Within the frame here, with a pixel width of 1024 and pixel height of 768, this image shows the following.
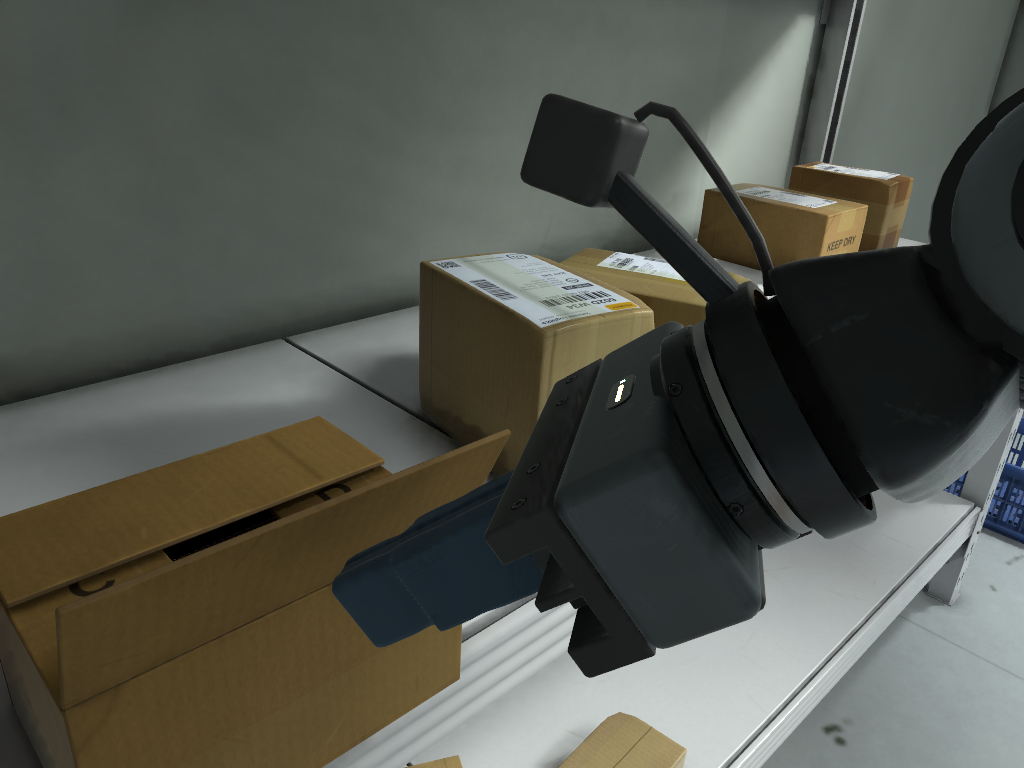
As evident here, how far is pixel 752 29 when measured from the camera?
50.61 inches

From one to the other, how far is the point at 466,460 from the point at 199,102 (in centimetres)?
55.0

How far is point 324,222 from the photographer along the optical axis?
0.850 m

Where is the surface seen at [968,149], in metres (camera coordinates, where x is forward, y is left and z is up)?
(0.174, -0.100, 0.051)

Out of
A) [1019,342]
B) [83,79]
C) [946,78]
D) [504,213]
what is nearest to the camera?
[1019,342]

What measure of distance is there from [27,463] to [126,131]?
29.2cm

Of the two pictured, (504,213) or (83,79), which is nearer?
(83,79)

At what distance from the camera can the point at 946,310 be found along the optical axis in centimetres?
17.1

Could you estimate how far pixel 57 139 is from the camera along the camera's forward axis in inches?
25.58

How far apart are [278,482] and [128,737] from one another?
0.135 metres

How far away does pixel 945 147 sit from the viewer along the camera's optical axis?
81.61 inches

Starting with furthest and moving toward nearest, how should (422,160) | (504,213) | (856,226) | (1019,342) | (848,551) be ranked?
(848,551)
(856,226)
(504,213)
(422,160)
(1019,342)

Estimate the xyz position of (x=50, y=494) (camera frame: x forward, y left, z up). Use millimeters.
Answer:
(555, 321, -77)

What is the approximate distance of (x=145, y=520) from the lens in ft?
1.178

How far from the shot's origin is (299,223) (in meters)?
0.830

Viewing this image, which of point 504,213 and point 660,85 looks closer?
point 504,213

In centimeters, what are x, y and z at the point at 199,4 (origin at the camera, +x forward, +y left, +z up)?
(69.1, 27.1, 32.9)

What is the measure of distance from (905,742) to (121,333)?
124.7cm

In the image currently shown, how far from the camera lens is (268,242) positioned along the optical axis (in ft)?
2.665

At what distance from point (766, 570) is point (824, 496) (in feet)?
3.720

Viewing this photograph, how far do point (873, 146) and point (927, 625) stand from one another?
101.2 centimetres

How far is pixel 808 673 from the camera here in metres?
1.043

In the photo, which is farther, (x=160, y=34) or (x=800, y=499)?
(x=160, y=34)
